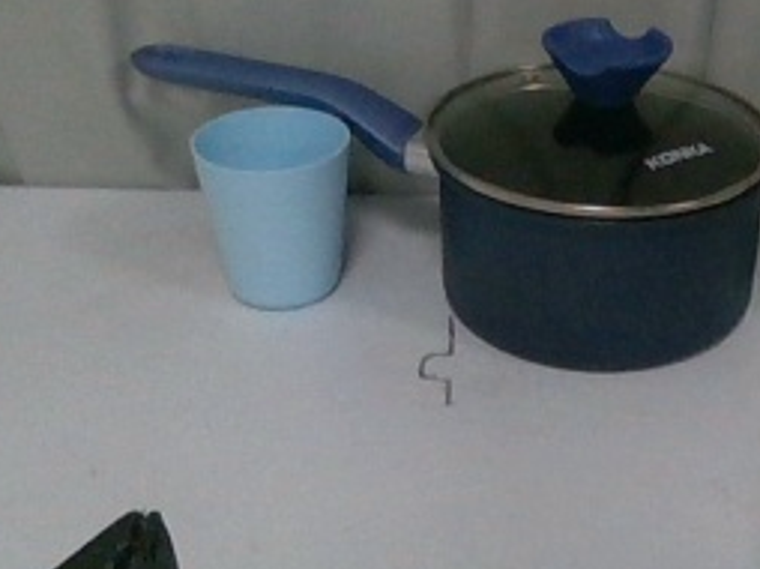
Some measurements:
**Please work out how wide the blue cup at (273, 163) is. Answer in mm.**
I'd estimate 64 mm.

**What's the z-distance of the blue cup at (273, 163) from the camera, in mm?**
It's about 610 mm away.

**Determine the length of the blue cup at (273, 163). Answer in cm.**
I'd say 10.0 cm.

